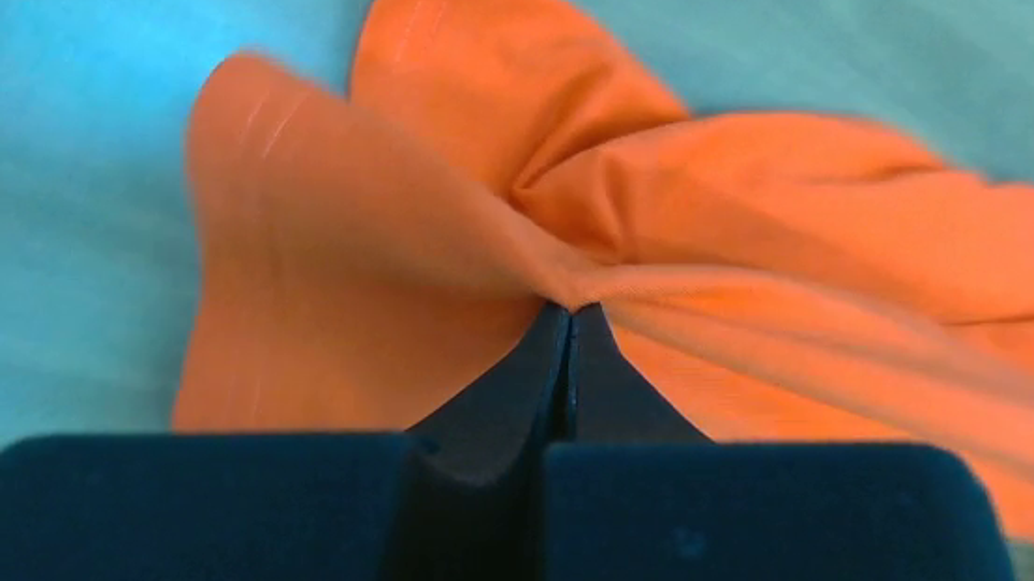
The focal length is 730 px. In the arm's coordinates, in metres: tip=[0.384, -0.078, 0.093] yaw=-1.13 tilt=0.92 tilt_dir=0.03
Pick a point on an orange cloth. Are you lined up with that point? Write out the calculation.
Orange cloth: pixel (804, 277)
Going straight down, the gripper lands at: (505, 287)
Gap right in the image: about 0.124 m
Gap up in the image: about -0.009 m
Image right, in the arm's axes = (cos(yaw), sin(yaw)) = (cos(-1.13), sin(-1.13)) = (0.427, -0.904)
Image up, in the arm's axes = (-sin(yaw), cos(yaw)) = (0.904, 0.427)
Move = gap right * image right + gap up * image up = 0.124 * (0.427, -0.904) + (-0.009) * (0.904, 0.427) = (0.045, -0.116) m
New position = tip + move = (0.384, -0.078) + (0.045, -0.116) = (0.429, -0.194) m
Length of the move = sqrt(0.045^2 + (-0.116)^2) = 0.124 m
Lined up (within 0.02 m)? 0.124 >= 0.02, so no
